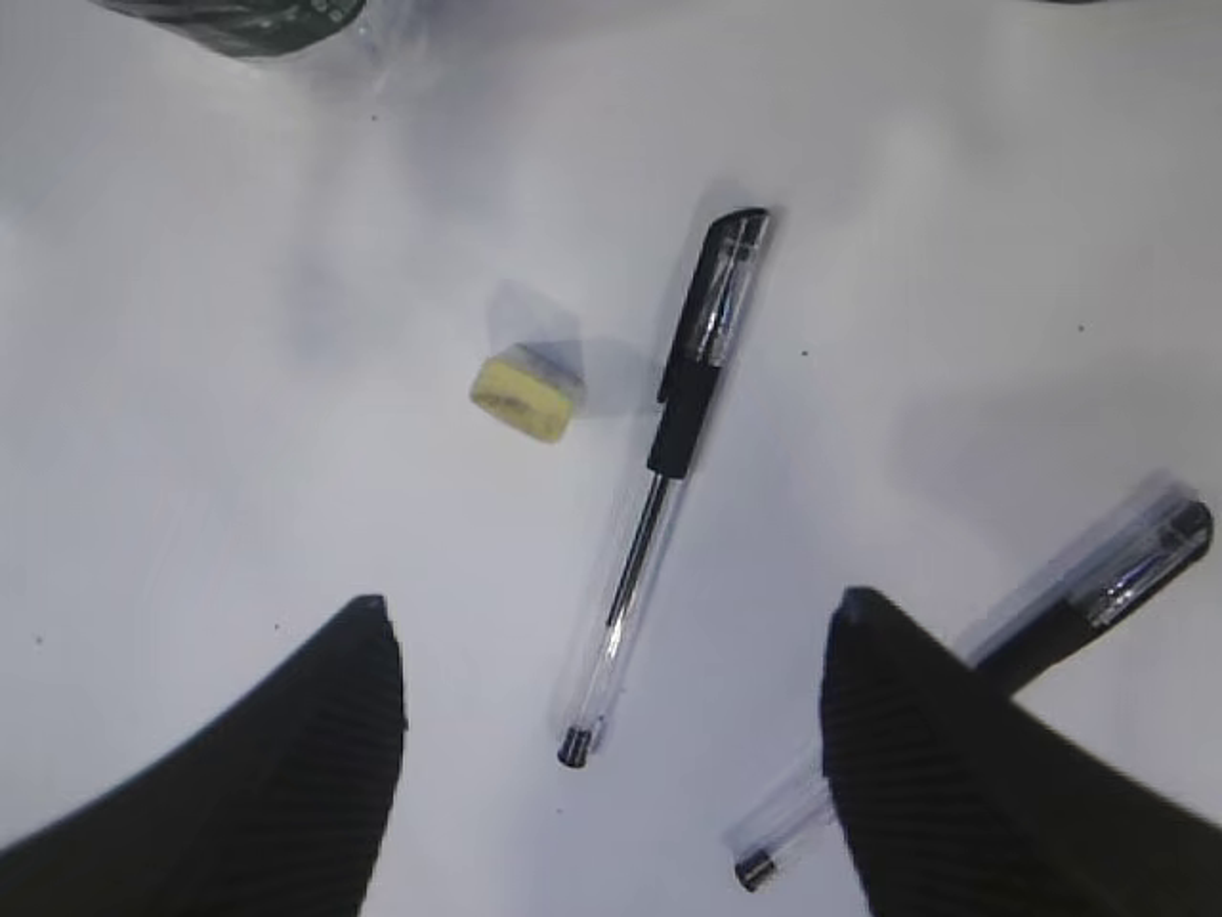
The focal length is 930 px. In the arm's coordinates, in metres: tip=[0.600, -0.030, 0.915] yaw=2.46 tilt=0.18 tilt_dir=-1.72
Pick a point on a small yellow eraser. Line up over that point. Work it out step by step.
Small yellow eraser: pixel (524, 390)
Going straight down, the gripper lands at: (639, 394)
Offset right in the image: about -0.024 m
Offset up in the image: about 0.007 m
Image right, in the arm's axes = (cos(yaw), sin(yaw)) = (cos(2.46), sin(2.46)) = (-0.777, 0.630)
Image up, in the arm's axes = (-sin(yaw), cos(yaw)) = (-0.630, -0.777)
Move = offset right * image right + offset up * image up = -0.024 * (-0.777, 0.630) + 0.007 * (-0.630, -0.777) = (0.014, -0.021) m
Target = tip + move = (0.600, -0.030) + (0.014, -0.021) = (0.614, -0.051) m
Length of the move = sqrt(0.014^2 + (-0.021)^2) = 0.025 m
Already lined up (within 0.02 m)? 0.025 >= 0.02, so no
